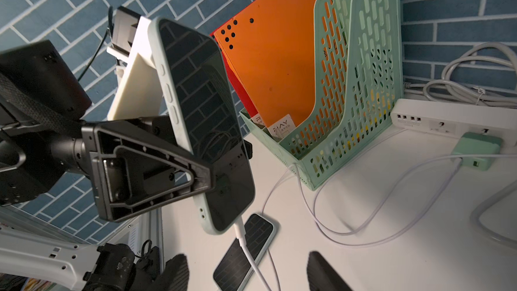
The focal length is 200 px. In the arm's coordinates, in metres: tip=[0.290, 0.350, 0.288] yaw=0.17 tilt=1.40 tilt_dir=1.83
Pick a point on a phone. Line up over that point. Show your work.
Phone: pixel (202, 124)
Where the gripper would land: below the image
Error right in the image ≈ -0.012 m
Error up in the image ≈ 0.071 m
Image right, in the arm's axes = (cos(yaw), sin(yaw)) = (cos(0.17), sin(0.17)) = (0.986, 0.169)
Image up, in the arm's axes = (-sin(yaw), cos(yaw)) = (-0.169, 0.986)
Move = error right × image right + error up × image up = -0.012 × (0.986, 0.169) + 0.071 × (-0.169, 0.986) = (-0.024, 0.068) m
New position = tip + move = (0.290, 0.350) + (-0.024, 0.068) = (0.266, 0.418) m
Length of the move = √((-0.024)² + 0.068²) = 0.072 m
Lined up to begin with (within 0.02 m)? 0.072 ≥ 0.02, so no
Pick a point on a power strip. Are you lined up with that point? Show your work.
Power strip: pixel (456, 118)
Where the gripper would land: below the image
Error right in the image ≈ 0.276 m
Error up in the image ≈ 0.237 m
Image right, in the arm's axes = (cos(yaw), sin(yaw)) = (cos(0.17), sin(0.17)) = (0.986, 0.169)
Image up, in the arm's axes = (-sin(yaw), cos(yaw)) = (-0.169, 0.986)
Move = error right × image right + error up × image up = 0.276 × (0.986, 0.169) + 0.237 × (-0.169, 0.986) = (0.232, 0.280) m
New position = tip + move = (0.290, 0.350) + (0.232, 0.280) = (0.522, 0.630) m
Length of the move = √(0.232² + 0.280²) = 0.364 m
Lined up (within 0.02 m)? 0.364 ≥ 0.02, so no
